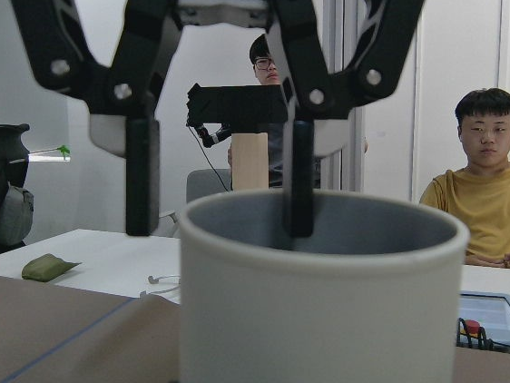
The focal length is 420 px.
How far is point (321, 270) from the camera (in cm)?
8.8
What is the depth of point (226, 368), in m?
0.095
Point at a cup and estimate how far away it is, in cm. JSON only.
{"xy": [355, 305], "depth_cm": 8.9}
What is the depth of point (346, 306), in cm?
8.8
